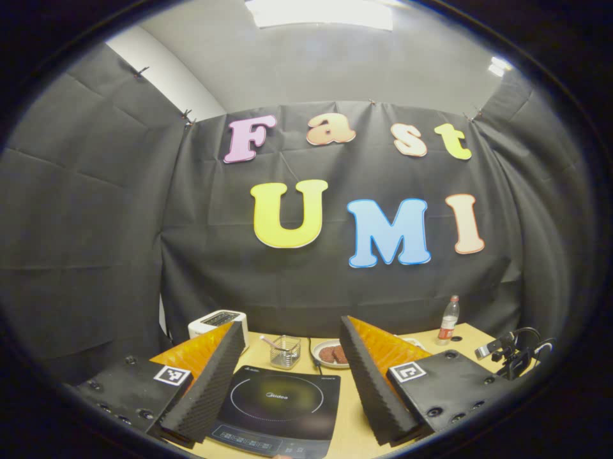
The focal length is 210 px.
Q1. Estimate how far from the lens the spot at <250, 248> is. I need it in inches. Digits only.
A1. 34.2

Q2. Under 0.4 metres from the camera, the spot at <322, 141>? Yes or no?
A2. No.

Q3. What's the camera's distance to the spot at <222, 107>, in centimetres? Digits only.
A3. 204.6

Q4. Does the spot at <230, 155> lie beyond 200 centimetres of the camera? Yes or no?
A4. No.

